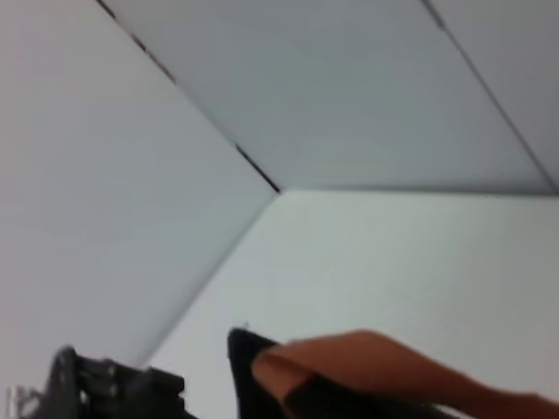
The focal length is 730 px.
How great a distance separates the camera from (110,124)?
79.9 centimetres

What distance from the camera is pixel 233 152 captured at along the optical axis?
2.882 ft

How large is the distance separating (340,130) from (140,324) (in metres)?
0.325

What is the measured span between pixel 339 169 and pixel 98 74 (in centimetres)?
27.7

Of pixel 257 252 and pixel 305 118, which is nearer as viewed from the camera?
pixel 305 118

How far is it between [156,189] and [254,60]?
0.726 ft

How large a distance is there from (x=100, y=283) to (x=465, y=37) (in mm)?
494

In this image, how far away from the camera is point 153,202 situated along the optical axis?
0.831 m

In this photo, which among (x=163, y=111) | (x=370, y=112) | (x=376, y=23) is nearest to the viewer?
(x=376, y=23)

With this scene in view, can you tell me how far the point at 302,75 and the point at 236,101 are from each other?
14.0cm

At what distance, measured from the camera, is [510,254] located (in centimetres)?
55.7

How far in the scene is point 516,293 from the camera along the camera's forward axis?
524 millimetres

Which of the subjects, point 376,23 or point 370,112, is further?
point 370,112

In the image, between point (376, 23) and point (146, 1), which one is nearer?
point (376, 23)

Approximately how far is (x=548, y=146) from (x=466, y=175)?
0.369ft

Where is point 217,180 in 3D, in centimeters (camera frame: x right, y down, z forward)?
(-7.4, -3.5, 87.0)

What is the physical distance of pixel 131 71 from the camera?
31.79 inches

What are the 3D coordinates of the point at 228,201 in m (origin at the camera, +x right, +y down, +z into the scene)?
(-0.061, -0.009, 0.879)

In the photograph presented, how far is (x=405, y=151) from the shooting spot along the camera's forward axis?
0.654 meters

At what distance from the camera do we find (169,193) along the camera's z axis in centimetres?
84.0

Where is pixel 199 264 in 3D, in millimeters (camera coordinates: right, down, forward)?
(-94, 64, 865)

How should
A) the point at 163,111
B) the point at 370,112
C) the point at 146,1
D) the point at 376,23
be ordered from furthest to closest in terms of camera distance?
the point at 163,111
the point at 146,1
the point at 370,112
the point at 376,23

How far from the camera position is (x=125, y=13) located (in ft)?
2.518
